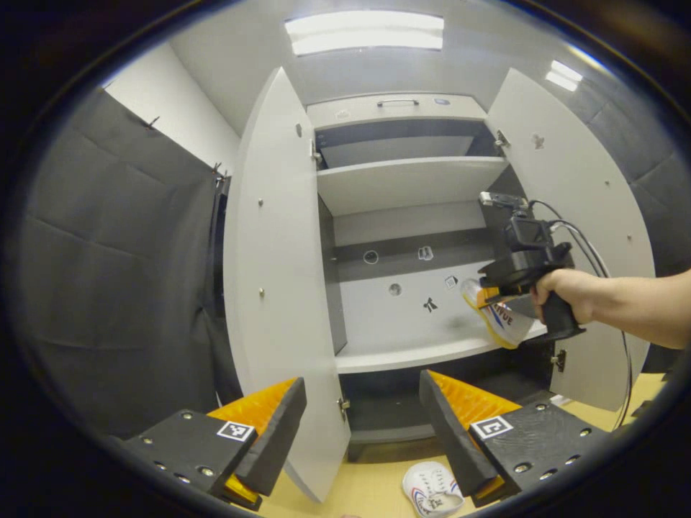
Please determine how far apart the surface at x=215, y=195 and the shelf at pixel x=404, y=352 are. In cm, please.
128.1 centimetres.

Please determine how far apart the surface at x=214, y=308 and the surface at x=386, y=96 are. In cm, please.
113.4 centimetres.

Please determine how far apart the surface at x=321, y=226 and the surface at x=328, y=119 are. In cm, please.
36.9 centimetres.

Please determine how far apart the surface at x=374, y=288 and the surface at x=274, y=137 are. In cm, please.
51.4 centimetres.

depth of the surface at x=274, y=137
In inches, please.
10.6 inches.

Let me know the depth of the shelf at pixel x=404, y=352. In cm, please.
41.6 centimetres.

